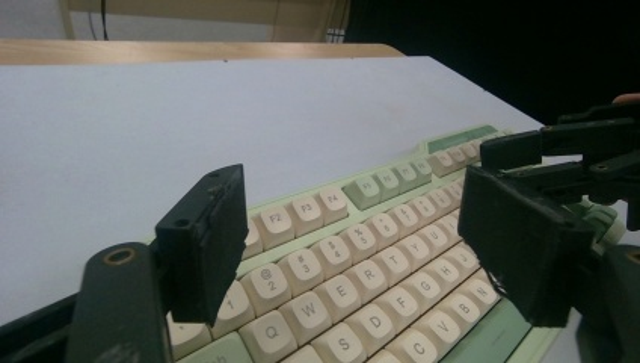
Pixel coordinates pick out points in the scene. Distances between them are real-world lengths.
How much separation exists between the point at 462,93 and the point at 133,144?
1.497 feet

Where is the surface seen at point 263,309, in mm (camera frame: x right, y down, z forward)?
(-23, 53, 135)

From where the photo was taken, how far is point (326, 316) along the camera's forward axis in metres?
0.14

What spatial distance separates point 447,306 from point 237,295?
0.335ft

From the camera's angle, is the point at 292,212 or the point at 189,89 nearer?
the point at 292,212

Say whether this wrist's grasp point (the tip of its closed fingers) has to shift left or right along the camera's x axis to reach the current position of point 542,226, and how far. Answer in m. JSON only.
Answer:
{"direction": "right", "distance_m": 0.037}

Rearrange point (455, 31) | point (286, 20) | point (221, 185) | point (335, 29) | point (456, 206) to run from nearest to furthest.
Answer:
point (221, 185)
point (456, 206)
point (455, 31)
point (286, 20)
point (335, 29)

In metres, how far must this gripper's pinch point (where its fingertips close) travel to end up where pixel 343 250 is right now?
0.06

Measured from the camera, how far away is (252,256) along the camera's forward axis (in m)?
0.15

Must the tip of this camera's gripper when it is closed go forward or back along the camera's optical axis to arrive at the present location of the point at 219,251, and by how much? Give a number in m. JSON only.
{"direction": "back", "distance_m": 0.034}

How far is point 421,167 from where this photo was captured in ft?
0.77

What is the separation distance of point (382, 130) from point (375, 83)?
0.12 metres

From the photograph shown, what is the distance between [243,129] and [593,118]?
261mm

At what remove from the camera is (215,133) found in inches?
10.50

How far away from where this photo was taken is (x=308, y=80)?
0.39 m

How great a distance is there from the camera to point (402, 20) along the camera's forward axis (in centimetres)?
131.4

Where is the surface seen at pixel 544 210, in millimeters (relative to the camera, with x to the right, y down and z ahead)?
(48, 6, 70)

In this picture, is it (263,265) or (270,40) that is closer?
(263,265)

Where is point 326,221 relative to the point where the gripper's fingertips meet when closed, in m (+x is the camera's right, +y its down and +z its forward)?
(-0.006, 0.020, 0.069)

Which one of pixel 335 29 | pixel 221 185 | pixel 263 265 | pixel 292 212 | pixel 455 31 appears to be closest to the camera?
pixel 221 185

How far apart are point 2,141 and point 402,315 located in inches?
10.21

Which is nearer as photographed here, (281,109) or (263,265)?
(263,265)

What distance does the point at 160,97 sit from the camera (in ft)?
0.94

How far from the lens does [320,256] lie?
0.16 m

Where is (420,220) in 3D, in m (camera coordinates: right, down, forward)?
(0.062, 0.023, 0.201)

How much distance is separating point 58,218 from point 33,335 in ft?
0.50

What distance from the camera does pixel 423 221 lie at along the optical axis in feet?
0.66
